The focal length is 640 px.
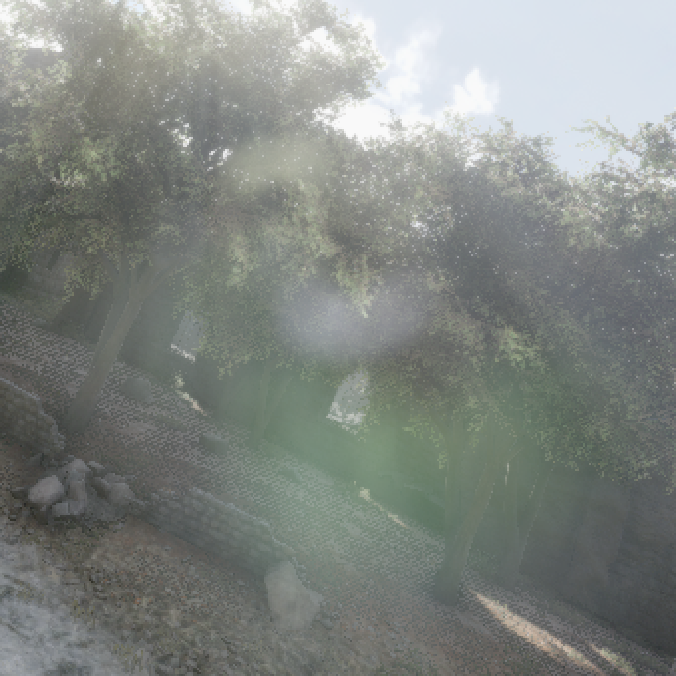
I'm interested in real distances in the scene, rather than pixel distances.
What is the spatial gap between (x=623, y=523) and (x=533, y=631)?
32.2 feet

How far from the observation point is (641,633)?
2543cm

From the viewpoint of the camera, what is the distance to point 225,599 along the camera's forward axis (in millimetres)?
12381

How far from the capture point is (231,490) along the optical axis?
54.0 feet

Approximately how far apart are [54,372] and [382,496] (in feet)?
47.3

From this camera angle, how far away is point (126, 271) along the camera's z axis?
53.9 ft

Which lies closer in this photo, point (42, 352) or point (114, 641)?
point (114, 641)

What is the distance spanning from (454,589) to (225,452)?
7.49 meters

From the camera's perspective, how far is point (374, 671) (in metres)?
12.3

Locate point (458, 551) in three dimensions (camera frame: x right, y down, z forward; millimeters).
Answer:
(2775, 4846, 16218)

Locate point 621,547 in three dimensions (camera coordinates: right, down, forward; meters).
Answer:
(10.43, 7.48, 25.84)

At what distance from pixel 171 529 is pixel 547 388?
8422 millimetres

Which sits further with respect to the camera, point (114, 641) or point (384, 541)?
point (384, 541)

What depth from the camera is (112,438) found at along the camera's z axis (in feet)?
52.9

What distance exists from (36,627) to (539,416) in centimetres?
982

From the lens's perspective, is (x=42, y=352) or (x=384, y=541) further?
(x=42, y=352)

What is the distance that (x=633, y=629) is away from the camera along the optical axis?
1004 inches

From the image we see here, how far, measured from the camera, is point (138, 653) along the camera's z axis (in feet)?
33.8

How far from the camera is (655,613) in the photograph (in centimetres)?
2543

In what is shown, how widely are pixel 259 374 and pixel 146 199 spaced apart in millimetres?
15029

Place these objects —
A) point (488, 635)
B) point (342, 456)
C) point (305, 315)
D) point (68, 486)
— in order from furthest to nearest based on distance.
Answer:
point (342, 456) → point (305, 315) → point (488, 635) → point (68, 486)

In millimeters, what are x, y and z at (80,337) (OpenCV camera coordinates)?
(-11947, -201, 29269)

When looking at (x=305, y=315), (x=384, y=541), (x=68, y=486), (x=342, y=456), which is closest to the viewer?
(x=68, y=486)
